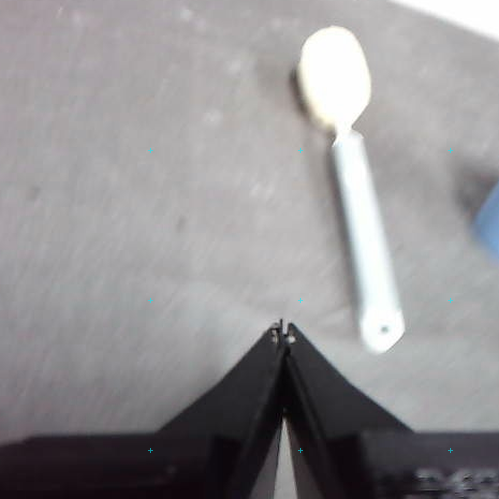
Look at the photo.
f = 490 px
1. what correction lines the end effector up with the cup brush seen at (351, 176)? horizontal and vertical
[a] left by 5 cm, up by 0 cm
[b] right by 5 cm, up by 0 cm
b
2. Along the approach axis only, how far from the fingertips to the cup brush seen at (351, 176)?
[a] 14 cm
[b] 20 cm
b
